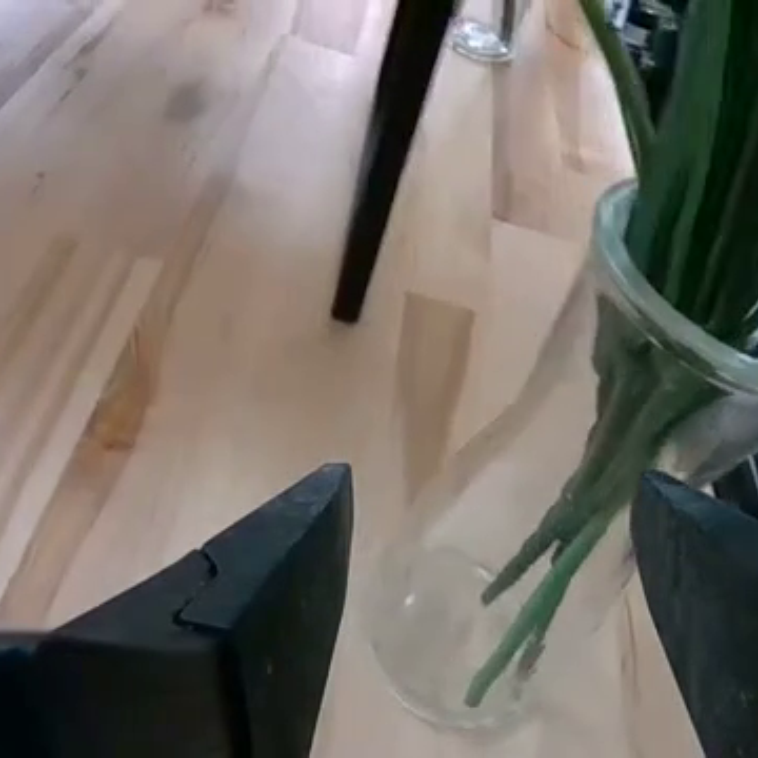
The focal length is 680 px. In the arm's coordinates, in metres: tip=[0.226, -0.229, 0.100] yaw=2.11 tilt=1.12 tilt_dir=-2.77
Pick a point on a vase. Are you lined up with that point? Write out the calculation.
Vase: at (554, 575)
Spot straight below the gripper: (347, 702)
Gap right in the image ≈ 0.032 m
Gap up in the image ≈ 0.012 m
Image right, in the arm's axes = (cos(yaw), sin(yaw)) = (cos(2.11), sin(2.11)) = (-0.513, 0.858)
Image up, in the arm's axes = (-sin(yaw), cos(yaw)) = (-0.858, -0.513)
Move = gap right · image right + gap up · image up = 0.032 · (-0.513, 0.858) + 0.012 · (-0.858, -0.513) = (-0.027, 0.021) m
Goal = tip + move = (0.226, -0.229) + (-0.027, 0.021) = (0.199, -0.208) m
Length of the move = √((-0.027)² + 0.021²) = 0.034 m
Lined up (within 0.02 m)? 0.034 ≥ 0.02, so no
